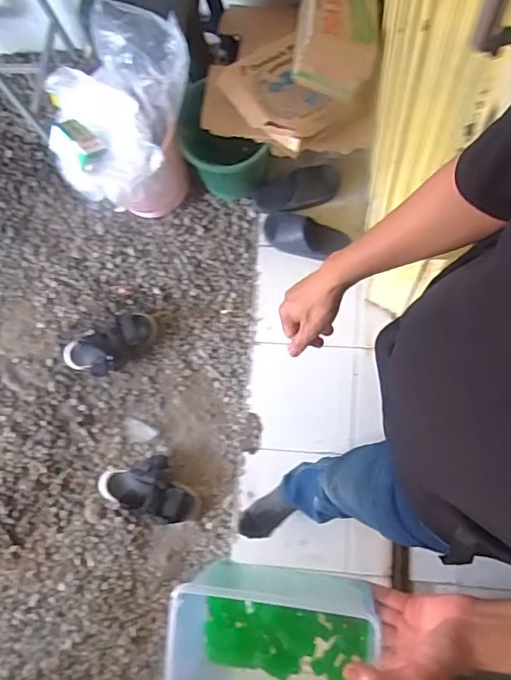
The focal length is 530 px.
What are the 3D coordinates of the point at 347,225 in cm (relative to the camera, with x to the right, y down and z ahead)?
(26.8, -33.1, 153.4)

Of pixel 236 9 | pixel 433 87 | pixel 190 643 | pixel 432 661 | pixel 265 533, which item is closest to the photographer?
pixel 432 661

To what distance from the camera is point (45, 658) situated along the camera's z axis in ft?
4.323

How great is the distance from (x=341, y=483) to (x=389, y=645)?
0.366 m

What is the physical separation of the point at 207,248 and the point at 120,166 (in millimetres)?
353

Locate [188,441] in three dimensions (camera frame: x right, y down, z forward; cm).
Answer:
(-18.1, 27.6, 144.5)

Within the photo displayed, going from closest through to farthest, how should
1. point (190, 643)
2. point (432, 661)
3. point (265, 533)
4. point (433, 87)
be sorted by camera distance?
point (432, 661) → point (190, 643) → point (433, 87) → point (265, 533)

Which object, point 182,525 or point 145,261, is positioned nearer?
point 182,525

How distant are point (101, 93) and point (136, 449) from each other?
35.77 inches

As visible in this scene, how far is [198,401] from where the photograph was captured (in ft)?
4.886

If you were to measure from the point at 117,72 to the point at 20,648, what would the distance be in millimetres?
1397

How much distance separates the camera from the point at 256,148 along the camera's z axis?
1363 mm

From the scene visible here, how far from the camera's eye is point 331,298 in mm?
645

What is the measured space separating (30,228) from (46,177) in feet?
0.553

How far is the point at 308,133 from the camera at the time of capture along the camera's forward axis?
1299 millimetres

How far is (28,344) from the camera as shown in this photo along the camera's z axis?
5.161 ft

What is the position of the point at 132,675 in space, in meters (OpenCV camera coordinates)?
(-0.298, 0.820, 1.288)

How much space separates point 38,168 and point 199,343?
767 millimetres

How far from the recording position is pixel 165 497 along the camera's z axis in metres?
1.346

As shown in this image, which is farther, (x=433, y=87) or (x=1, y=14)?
(x=1, y=14)

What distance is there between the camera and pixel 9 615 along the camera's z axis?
1.359 metres

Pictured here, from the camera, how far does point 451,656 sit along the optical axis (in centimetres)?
43.7

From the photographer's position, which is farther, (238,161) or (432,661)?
(238,161)
